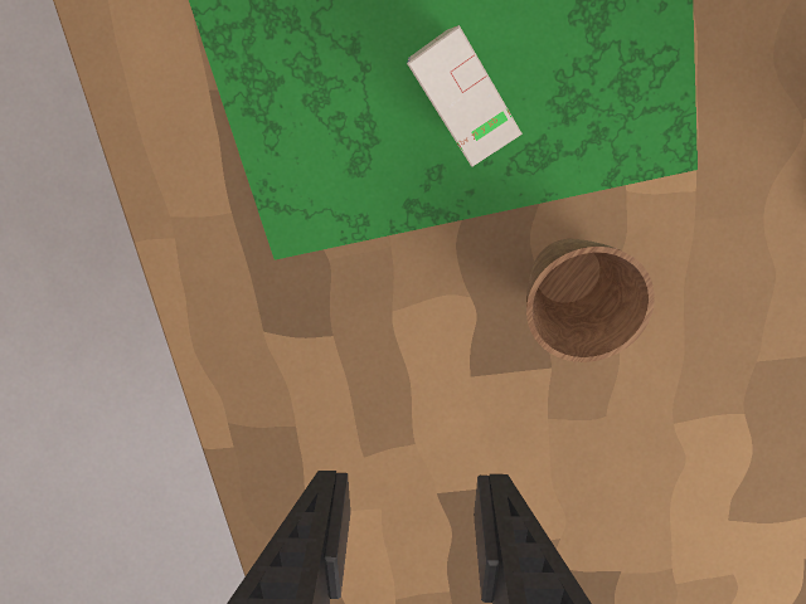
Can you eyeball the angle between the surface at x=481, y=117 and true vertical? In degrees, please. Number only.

90

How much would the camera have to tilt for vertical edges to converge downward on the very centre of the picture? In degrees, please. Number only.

24

